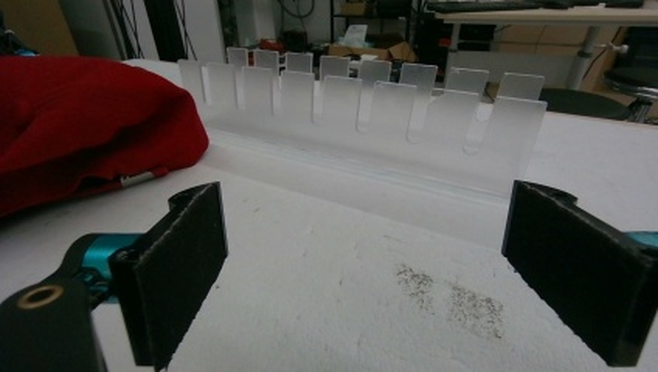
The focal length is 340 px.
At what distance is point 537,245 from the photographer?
86 mm

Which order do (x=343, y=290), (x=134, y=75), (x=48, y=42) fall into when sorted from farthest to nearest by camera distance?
(x=48, y=42), (x=134, y=75), (x=343, y=290)

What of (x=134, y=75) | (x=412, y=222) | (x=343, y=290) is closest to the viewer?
(x=343, y=290)

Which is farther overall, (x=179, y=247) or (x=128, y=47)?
(x=128, y=47)

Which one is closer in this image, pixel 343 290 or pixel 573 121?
pixel 343 290

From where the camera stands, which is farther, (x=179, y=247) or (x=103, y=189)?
(x=103, y=189)

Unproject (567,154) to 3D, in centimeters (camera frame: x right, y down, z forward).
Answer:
(19.7, -2.6, 27.7)

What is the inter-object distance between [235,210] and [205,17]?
7.957 feet

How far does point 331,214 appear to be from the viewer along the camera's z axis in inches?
8.40

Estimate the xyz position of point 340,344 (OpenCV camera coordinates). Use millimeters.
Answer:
(5, 66, 139)

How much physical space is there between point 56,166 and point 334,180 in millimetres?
179

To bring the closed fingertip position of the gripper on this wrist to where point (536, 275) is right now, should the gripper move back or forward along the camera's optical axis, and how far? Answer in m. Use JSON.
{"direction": "back", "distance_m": 0.025}

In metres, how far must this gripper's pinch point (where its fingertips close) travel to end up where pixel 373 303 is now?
0.066

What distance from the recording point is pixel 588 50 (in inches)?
58.87

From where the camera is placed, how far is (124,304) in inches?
2.37

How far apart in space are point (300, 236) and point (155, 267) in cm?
13.4

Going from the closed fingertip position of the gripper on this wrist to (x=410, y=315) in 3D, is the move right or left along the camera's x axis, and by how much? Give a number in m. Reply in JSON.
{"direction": "right", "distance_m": 0.028}

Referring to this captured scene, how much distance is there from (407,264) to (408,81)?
0.166 metres

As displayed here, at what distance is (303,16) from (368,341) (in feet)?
10.968

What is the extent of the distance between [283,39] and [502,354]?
11.361 ft

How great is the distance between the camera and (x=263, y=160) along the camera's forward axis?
277 mm

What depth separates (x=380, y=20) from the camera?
9.288ft

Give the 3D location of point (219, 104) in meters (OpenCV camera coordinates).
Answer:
(-0.099, -0.074, 0.306)

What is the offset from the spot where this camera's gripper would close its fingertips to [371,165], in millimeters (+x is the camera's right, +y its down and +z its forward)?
(24, -22, 147)

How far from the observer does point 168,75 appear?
1.734 feet

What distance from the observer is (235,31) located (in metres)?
2.941

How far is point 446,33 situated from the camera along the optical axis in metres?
2.404
